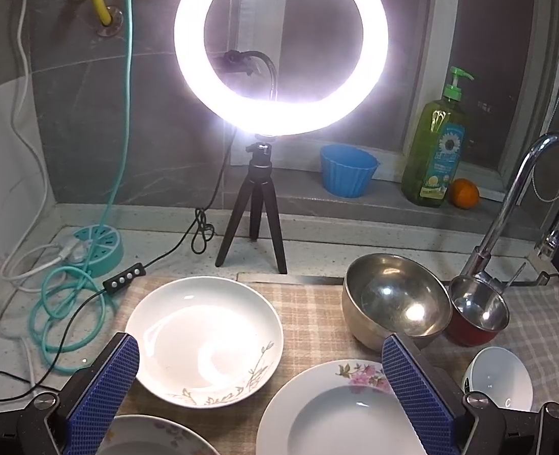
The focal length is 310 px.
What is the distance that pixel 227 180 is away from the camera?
577 mm

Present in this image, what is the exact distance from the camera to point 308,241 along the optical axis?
23.25 inches

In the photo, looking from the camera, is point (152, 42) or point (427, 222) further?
point (427, 222)

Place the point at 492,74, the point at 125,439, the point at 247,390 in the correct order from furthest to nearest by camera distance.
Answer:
the point at 492,74 → the point at 247,390 → the point at 125,439

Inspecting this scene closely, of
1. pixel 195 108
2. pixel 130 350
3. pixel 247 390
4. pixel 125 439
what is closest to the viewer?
pixel 130 350

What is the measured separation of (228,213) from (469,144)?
2.049ft

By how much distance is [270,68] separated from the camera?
13.84 inches

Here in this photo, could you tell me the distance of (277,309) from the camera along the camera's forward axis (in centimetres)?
40.6

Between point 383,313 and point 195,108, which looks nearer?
point 383,313

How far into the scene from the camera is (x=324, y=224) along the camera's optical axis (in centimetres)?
57.3

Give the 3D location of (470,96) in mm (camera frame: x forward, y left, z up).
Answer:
(583, -447, 308)

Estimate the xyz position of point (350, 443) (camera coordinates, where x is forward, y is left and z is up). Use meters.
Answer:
(0.259, -0.077, -0.218)

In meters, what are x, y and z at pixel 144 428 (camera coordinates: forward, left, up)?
(0.225, 0.123, -0.184)

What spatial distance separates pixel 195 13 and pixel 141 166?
11.97 inches

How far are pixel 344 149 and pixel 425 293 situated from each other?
33.8cm

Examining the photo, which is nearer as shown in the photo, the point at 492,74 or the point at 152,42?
the point at 152,42

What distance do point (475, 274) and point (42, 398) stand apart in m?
0.57

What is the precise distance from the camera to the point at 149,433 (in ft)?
0.74

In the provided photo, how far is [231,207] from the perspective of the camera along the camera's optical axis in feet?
1.84

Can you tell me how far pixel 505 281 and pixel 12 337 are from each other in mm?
936

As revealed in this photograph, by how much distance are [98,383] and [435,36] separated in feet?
2.32

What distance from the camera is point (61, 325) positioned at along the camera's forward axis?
35.5 centimetres

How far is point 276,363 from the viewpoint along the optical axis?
30.5 cm
